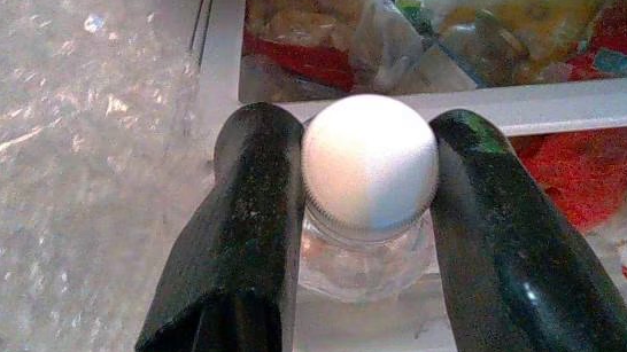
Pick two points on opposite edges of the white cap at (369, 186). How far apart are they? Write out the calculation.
True size ~ 2.8 cm
Opposite edges: (369, 95), (369, 240)
Apparent size = 240 - 95 = 145 px
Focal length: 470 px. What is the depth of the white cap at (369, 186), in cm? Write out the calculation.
Depth = focal length * true size / apparent size = 470 * 2.8 / 145 = 9.1 cm
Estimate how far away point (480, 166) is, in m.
0.075
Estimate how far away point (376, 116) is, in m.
0.091
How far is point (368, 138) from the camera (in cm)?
8.9
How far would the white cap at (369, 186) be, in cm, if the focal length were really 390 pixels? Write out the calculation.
Depth = focal length * true size / apparent size = 390 * 2.8 / 145 = 7.5 cm
